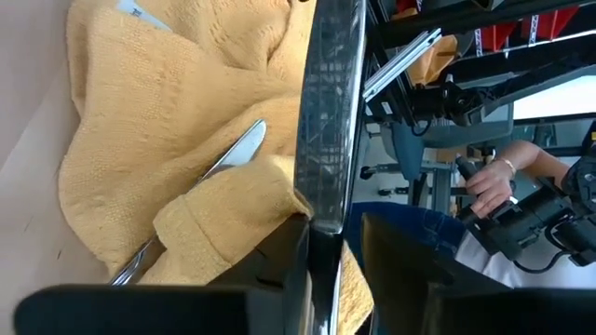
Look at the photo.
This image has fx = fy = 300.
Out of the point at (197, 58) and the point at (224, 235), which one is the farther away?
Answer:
The point at (197, 58)
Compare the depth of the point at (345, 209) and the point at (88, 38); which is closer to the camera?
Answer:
The point at (345, 209)
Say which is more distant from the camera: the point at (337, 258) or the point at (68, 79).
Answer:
The point at (68, 79)
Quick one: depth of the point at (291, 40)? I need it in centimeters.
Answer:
Roughly 26.7 centimeters
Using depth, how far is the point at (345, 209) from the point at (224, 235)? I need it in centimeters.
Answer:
Roughly 5.9 centimeters
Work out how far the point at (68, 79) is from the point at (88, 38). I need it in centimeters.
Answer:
Roughly 2.3 centimeters
